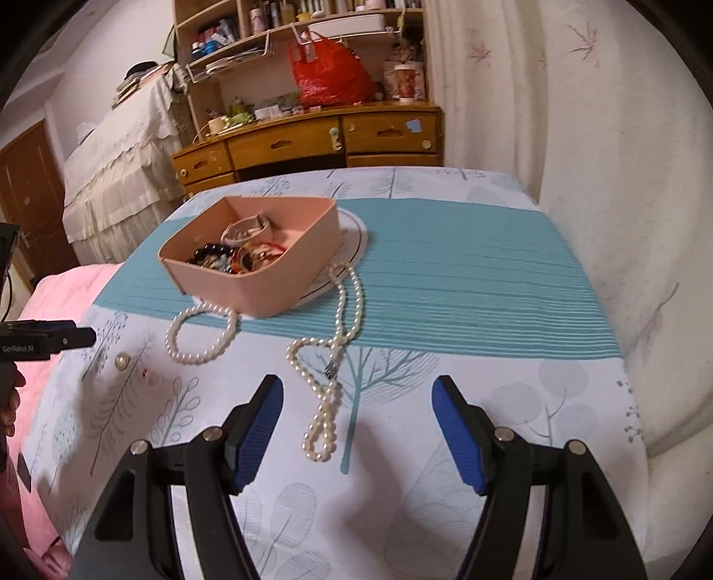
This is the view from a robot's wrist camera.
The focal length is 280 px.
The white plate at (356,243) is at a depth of 27.0 centimeters.
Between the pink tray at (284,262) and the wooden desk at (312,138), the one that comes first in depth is the pink tray.
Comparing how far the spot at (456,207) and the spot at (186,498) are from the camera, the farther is the spot at (456,207).
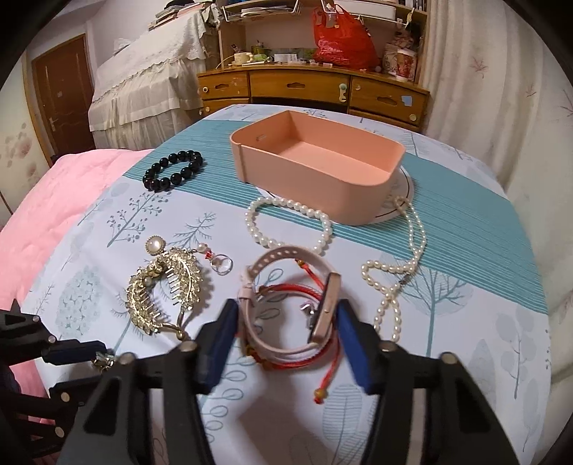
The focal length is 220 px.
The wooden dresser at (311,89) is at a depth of 80.4 centimeters.
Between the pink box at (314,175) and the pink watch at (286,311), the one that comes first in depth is the pink watch.
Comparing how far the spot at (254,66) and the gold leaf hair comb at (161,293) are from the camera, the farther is the spot at (254,66).
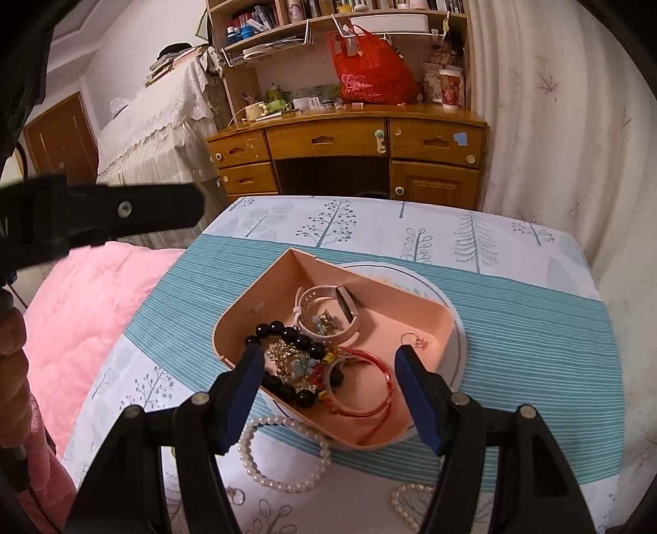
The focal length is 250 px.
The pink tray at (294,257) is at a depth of 26.3 centimeters.
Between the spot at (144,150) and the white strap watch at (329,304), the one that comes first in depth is the white strap watch at (329,304).
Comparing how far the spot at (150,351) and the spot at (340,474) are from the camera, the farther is the spot at (150,351).
